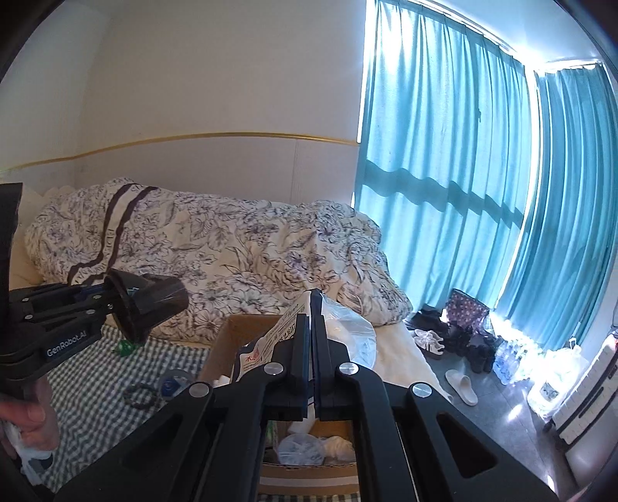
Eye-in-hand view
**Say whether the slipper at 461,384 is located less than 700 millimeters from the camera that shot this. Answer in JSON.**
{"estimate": false}

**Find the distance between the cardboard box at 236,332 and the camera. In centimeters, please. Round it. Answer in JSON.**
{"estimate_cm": 41}

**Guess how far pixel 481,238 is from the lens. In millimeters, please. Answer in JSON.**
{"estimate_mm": 1445}

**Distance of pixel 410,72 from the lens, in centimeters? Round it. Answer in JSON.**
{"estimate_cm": 102}

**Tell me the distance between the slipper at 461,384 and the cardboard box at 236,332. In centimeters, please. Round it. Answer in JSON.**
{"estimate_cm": 133}

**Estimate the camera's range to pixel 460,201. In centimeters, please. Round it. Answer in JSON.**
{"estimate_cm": 132}

